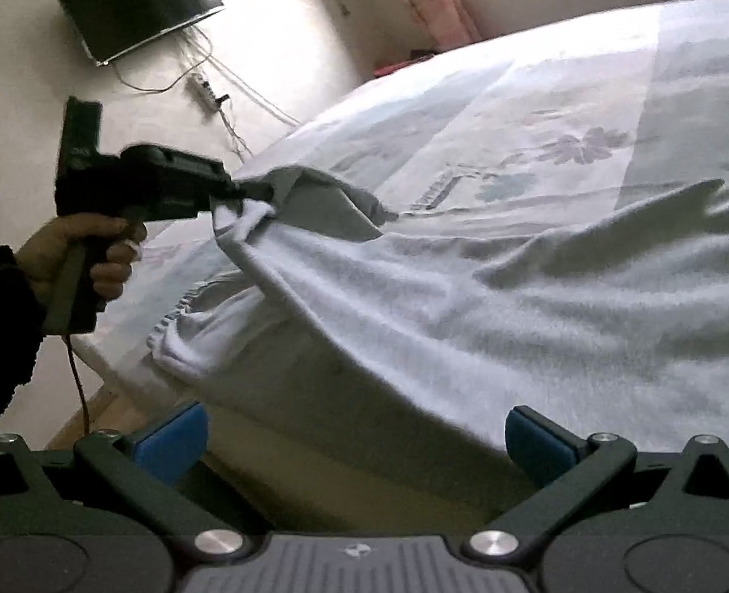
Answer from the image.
Need depth of point x=455, y=511 from the camera.

224 millimetres.

Determine whether point x=311, y=518 is positioned farther from the camera than point x=140, y=105. (yes/no)

No.

does point x=171, y=533 sit closer to the lens than point x=152, y=158 does
(yes/no)

Yes.

Which has the larger distance to the camera, point x=651, y=100 or point x=590, y=401?

Point x=651, y=100.

Straight-line distance, point x=455, y=511 to point x=152, y=158?

317 millimetres.

Please estimate how far point x=140, y=105 lies from point x=311, y=518.

2061 millimetres.

